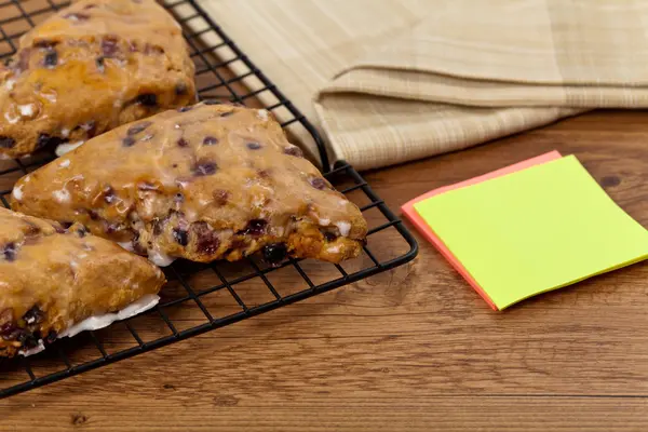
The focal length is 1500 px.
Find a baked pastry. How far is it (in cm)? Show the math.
Pixel: (199, 189)
Edge pixels: (21, 179), (358, 208)
Size in pixels = √((358 − 21)² + (208 − 179)²) = 338 px
Physical size ≈ 13.3 cm
Distance from the camera = focal length × physical size / size in pixels = 1500 × 13.3 / 338 = 59.0 cm
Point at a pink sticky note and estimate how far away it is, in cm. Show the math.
Pixel: (460, 185)
Edge pixels: (435, 246), (554, 150)
Size in pixels = √((554 − 435)² + (246 − 150)²) = 153 px
Physical size ≈ 6.6 cm
Distance from the camera = focal length × physical size / size in pixels = 1500 × 6.6 / 153 = 64.7 cm
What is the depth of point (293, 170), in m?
0.599
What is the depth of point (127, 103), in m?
0.644
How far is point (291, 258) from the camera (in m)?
0.597
